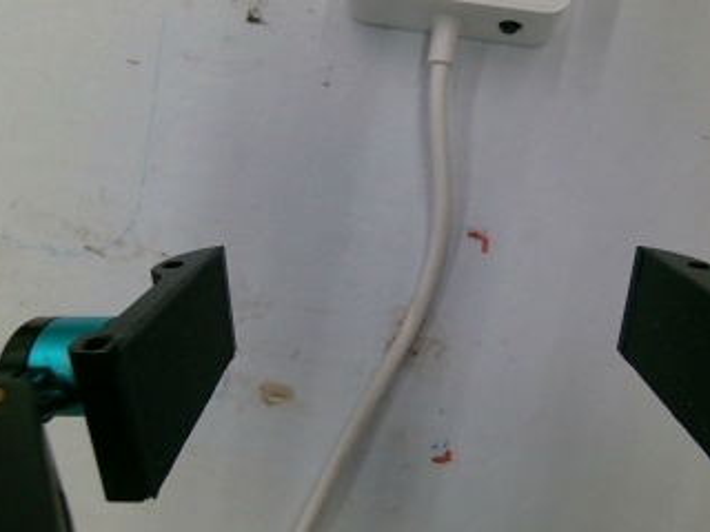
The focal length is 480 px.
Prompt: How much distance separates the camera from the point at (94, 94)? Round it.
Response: 22 centimetres

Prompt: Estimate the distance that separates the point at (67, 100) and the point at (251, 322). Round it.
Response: 13 centimetres

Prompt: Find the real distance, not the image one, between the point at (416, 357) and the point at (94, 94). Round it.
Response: 19 centimetres

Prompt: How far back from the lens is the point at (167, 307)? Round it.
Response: 8 centimetres

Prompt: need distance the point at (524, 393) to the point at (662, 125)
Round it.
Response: 13 centimetres

